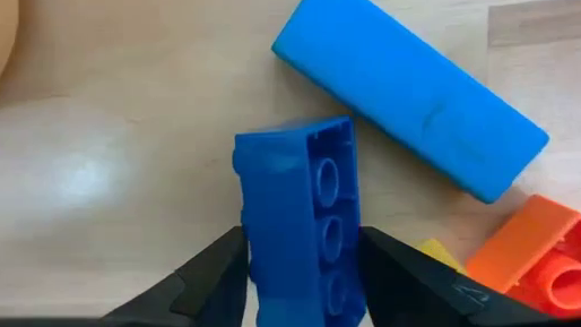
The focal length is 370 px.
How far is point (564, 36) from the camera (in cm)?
10.4
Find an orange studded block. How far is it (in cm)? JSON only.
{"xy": [551, 261], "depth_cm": 9.8}
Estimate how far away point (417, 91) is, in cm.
9.6
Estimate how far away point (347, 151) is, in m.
0.100
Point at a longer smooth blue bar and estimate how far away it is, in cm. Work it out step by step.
Location: (341, 42)
Endpoints: (297, 9), (520, 171)
Apparent size = √((520 − 297)² + (171 − 9)²) = 276 px
True size ≈ 7.4 cm
Depth = focal length × true size / apparent size = 370 × 7.4 / 276 = 9.9 cm
